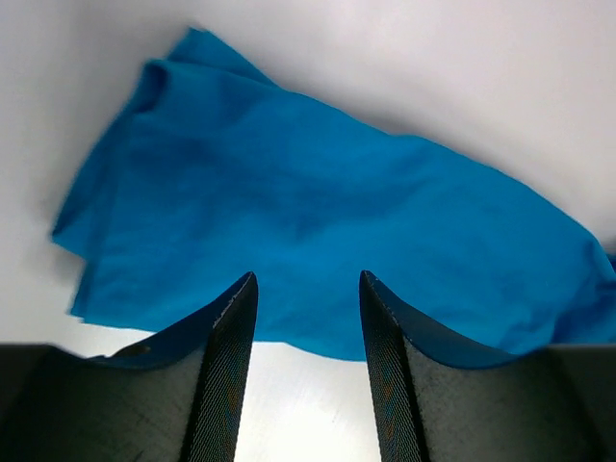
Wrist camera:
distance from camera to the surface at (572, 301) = 0.325 metres
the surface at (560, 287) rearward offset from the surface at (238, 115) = 0.141 metres
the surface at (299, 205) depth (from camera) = 0.197 metres
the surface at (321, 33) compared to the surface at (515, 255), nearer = The surface at (321, 33)
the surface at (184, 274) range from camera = 0.184 metres
